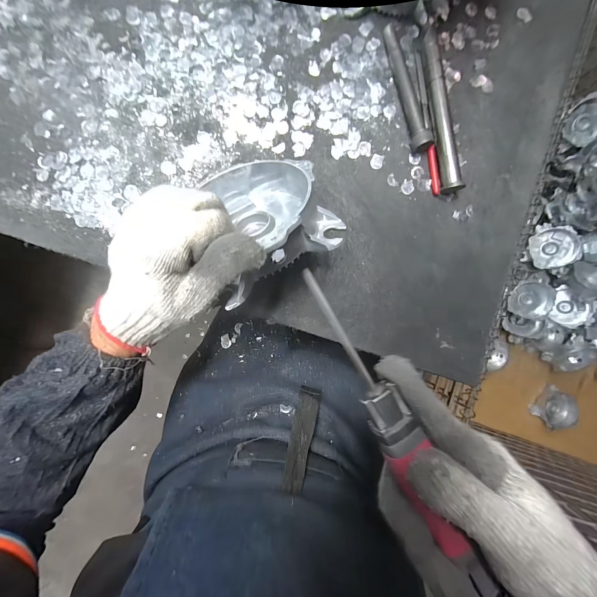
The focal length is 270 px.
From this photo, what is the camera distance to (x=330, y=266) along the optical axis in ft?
1.03

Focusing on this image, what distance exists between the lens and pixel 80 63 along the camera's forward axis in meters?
0.31

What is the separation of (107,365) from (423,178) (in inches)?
14.88

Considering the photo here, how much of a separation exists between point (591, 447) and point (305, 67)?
177.4 cm

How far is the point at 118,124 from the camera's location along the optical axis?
1.009 feet

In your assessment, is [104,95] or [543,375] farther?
[543,375]

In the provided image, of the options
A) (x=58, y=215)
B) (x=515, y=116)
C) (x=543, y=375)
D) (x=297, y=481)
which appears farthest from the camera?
(x=543, y=375)

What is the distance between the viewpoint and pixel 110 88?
30.8cm

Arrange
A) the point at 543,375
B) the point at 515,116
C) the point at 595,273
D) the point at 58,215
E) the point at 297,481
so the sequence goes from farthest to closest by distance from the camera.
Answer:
1. the point at 543,375
2. the point at 595,273
3. the point at 515,116
4. the point at 58,215
5. the point at 297,481

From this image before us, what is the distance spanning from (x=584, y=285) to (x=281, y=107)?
1.08 meters

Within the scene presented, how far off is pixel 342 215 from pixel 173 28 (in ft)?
0.95

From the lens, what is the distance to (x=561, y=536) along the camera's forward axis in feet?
0.50

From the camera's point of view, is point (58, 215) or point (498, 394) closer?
point (58, 215)

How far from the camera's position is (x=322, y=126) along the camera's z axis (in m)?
0.32

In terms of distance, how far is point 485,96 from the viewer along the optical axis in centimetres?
33.6

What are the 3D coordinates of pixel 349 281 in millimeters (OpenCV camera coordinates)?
(60, -20, 317)

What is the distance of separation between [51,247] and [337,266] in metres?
0.32

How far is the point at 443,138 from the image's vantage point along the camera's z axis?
1.024ft

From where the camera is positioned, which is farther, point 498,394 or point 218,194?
point 498,394

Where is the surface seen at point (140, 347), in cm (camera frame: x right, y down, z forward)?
(-13.1, 4.1, 22.3)

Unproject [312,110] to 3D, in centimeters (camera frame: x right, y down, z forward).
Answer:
(1.7, -22.2, 32.0)

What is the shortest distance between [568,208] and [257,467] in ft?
3.88

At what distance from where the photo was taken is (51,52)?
304 mm
